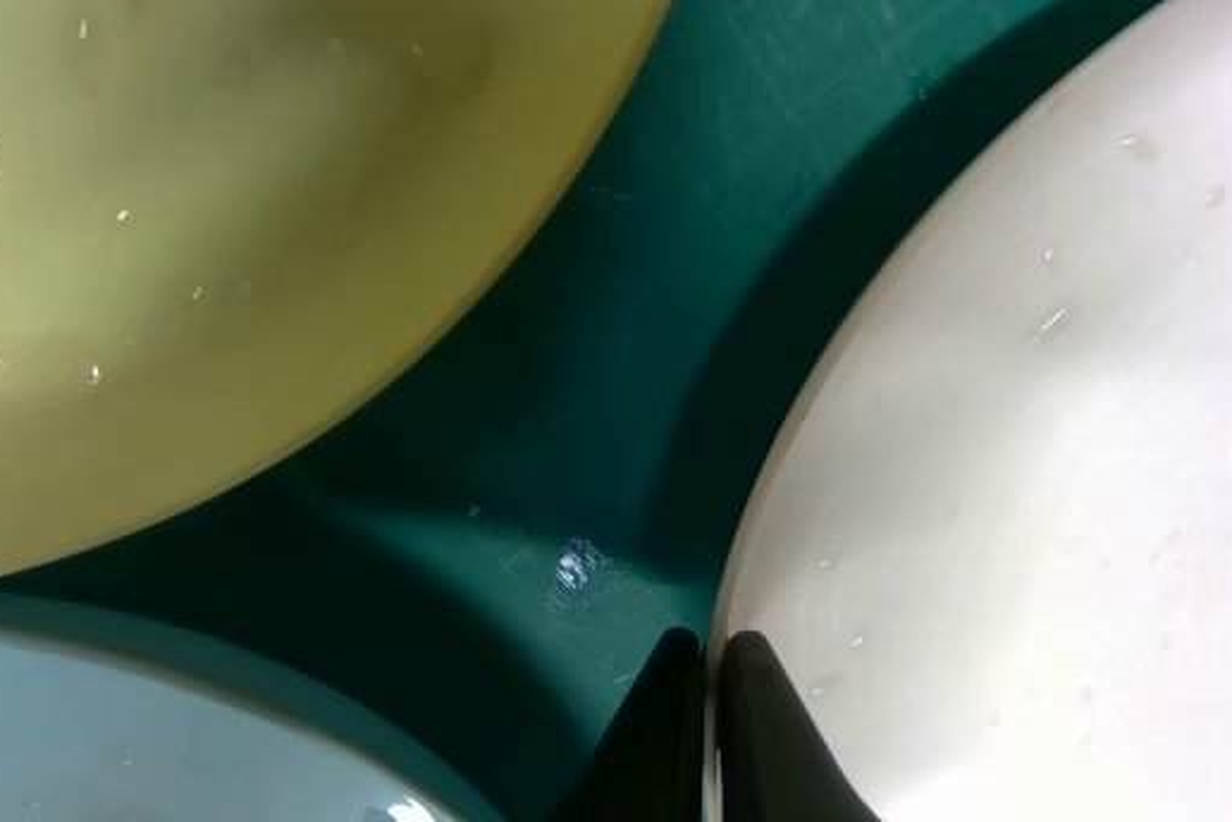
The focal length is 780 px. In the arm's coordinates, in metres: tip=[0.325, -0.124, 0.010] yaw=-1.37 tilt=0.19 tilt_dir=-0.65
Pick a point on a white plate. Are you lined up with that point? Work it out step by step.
White plate: at (1099, 579)
Going straight down, the gripper lands at: (691, 602)
Gap right in the image ≈ 0.060 m
Gap up in the image ≈ 0.000 m
Image right, in the arm's axes = (cos(yaw), sin(yaw)) = (cos(-1.37), sin(-1.37)) = (0.199, -0.980)
Image up, in the arm's axes = (-sin(yaw), cos(yaw)) = (0.980, 0.199)
Move = gap right × image right + gap up × image up = 0.060 × (0.199, -0.980) + 0.000 × (0.980, 0.199) = (0.012, -0.059) m
New position = tip + move = (0.325, -0.124) + (0.012, -0.059) = (0.337, -0.183) m
Distance to move = √(0.012² + (-0.059)²) = 0.060 m
Lined up (within 0.02 m)? 0.060 ≥ 0.02, so no
